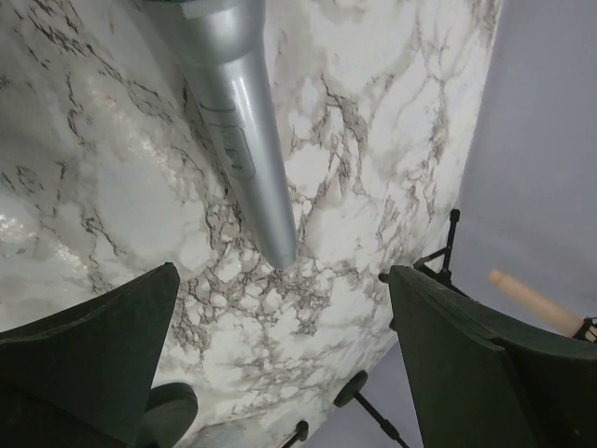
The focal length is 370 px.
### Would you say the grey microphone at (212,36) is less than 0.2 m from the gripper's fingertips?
Yes.

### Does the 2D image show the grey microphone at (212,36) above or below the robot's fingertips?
Above.

